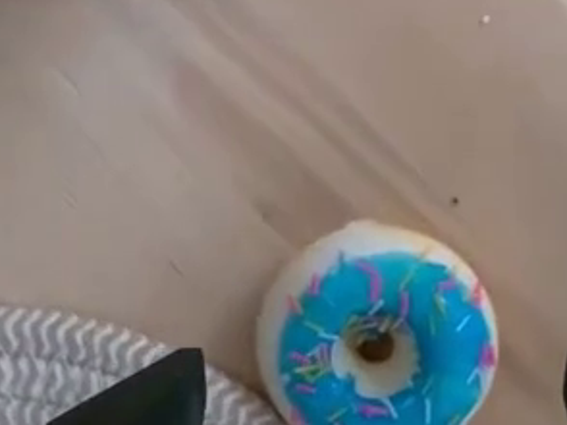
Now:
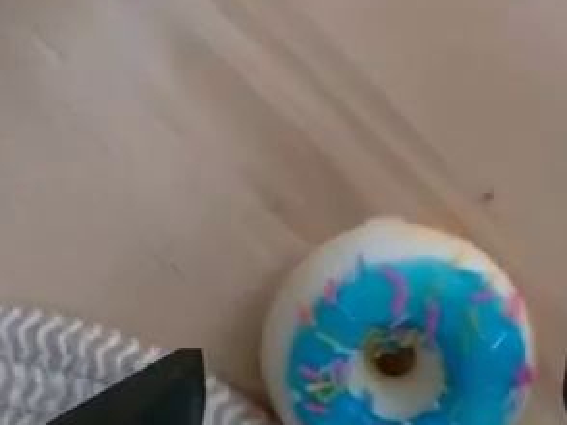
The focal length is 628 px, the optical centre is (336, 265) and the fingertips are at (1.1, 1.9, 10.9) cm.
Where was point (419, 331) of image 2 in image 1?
[393, 317]
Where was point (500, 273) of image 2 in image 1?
[464, 265]
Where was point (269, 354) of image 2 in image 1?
[262, 342]
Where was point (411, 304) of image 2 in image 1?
[385, 292]
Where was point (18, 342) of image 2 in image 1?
[39, 340]
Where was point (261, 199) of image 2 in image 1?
[253, 208]
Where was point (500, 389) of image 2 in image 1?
[466, 367]
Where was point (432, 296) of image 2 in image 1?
[403, 285]
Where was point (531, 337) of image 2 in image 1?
[493, 320]
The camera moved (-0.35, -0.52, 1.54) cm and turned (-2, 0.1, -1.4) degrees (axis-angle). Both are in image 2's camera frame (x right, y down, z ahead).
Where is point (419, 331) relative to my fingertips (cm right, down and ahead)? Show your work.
In image 1: (393, 317)
Lens distortion: small
With the camera's turn undone = (393, 317) rotated by (2, -0.1, 1.4) degrees = (391, 296)
Shift in y = 296 − 331 = -35 px
Pixels from centre = 296 − 265 = 31 px
Depth = (focal length × move down − pixels from centre × move ahead) ÷ shift = (628 × (-0.52) − 31 × 1.54) ÷ (-35) = (-326.56 − 47.74) ÷ (-35) = -374.3 ÷ (-35) = 10.7 cm
Right of the camera = (x − centre x) × depth ÷ focal length = (419 − 336) × 10.7 ÷ 628 = 1.4 cm
Down from the camera = (y − centre y) × depth ÷ focal length = (331 − 265) × 10.7 ÷ 628 = 1.1 cm
From the fingertips = (right, down, depth) − fingertips = (1.4, 1.1, 10.7) − (1.1, 1.9, 10.9) = (0.3, -0.8, -0.2) cm
Would the fingertips close on that exact spot? yes
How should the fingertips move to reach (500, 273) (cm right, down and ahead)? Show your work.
In image 1: (464, 265)
Lens distortion: small
With the camera's turn undone = (464, 265) rotated by (2, -0.1, 1.4) degrees = (463, 246)
Shift in x = 463 − 500 = -37 px
Pixels from centre = 463 − 336 = 127 px
Depth = (focal length × move right − pixels from centre × move ahead) ÷ shift = (628 × (-0.35) − 127 × 1.54) ÷ (-37) = (-219.8 − 195.58) ÷ (-37) = -415.38 ÷ (-37) = 11.2 cm
Right of the camera = (x − centre x) × depth ÷ focal length = (500 − 336) × 11.2 ÷ 628 = 2.9 cm
Down from the camera = (y − centre y) × depth ÷ focal length = (273 − 265) × 11.2 ÷ 628 = 0.1 cm
From the fingertips = (right, down, depth) − fingertips = (2.9, 0.1, 11.2) − (1.1, 1.9, 10.9) = (1.8, -1.8, 0.3) cm
Would the fingertips close on that exact spot? maybe
